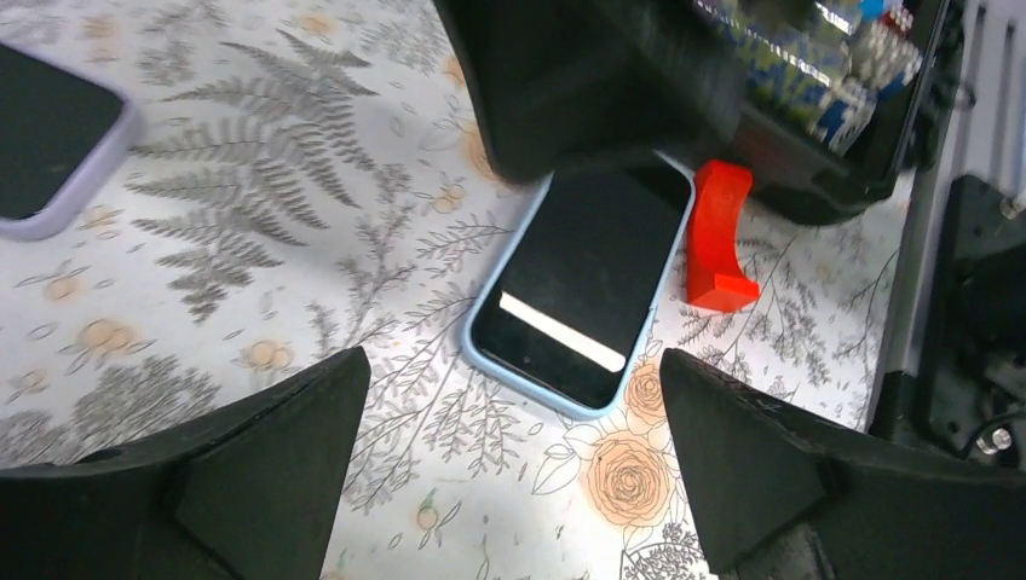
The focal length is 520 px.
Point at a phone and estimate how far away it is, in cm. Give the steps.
Pixel: (564, 305)
Opposite edges: (511, 243), (654, 301)
Size in pixels = √((654 - 511)² + (301 - 243)²) = 154 px
Actual size ≈ 7.4 cm
Depth = focal length · actual size / size in pixels = 520 · 7.4 / 154 = 25.0 cm
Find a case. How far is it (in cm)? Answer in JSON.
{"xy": [500, 373], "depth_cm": 22.2}
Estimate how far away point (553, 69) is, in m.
0.112
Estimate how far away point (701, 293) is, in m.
0.259
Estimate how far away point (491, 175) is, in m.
0.267
